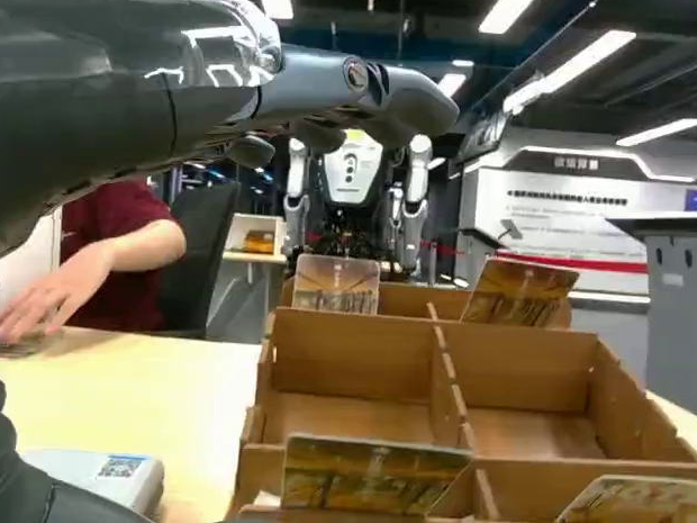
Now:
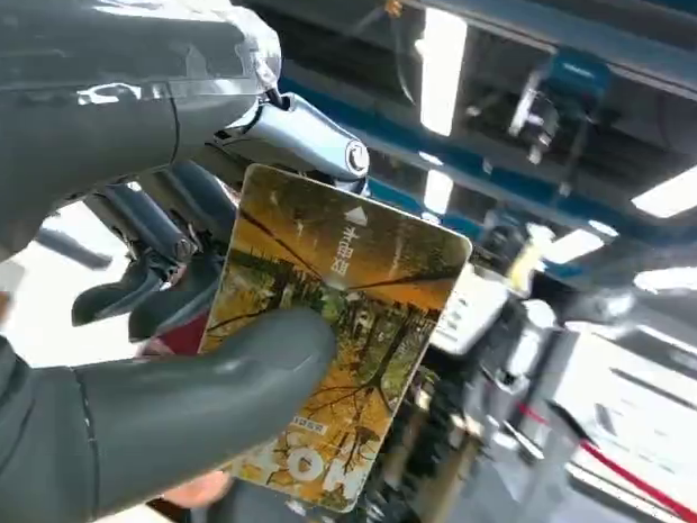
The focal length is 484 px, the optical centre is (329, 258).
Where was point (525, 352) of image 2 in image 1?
[418, 181]
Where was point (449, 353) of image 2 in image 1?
[355, 204]
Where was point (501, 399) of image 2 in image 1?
[413, 227]
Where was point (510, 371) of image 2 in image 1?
[411, 200]
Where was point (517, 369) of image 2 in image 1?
[416, 196]
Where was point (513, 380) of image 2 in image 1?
[416, 207]
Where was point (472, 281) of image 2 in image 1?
[357, 136]
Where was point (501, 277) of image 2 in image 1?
hidden
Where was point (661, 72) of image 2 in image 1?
out of view
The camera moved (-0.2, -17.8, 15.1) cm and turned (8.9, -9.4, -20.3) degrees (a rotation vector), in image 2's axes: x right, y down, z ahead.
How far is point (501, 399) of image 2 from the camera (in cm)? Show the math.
Match in image 1: (413, 227)
Lens distortion: small
Corrected for the turn = (413, 227) rotated by (-8.9, 9.4, 20.3) degrees = (490, 348)
Disparity in y = 348 - 399 = -51 px
Pixels from centre = 348 - 258 = 90 px
Depth = (focal length × move down - pixels from centre × move ahead) / disparity = (484 × (-17.8) - 90 × 15.1) / (-51) = (-8615.2 - 1359) / (-51) = -9974.2 / (-51) = 195.6 cm
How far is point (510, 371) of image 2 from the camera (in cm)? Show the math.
Match in image 1: (411, 200)
Lens distortion: small
Corrected for the turn = (411, 200) rotated by (-8.9, 9.4, 20.3) degrees = (497, 321)
Disparity in y = 321 - 371 = -50 px
Pixels from centre = 321 - 258 = 63 px
Depth = (focal length × move down - pixels from centre × move ahead) / disparity = (484 × (-17.8) - 63 × 15.1) / (-50) = (-8615.2 - 951.3) / (-50) = -9566.5 / (-50) = 191.3 cm
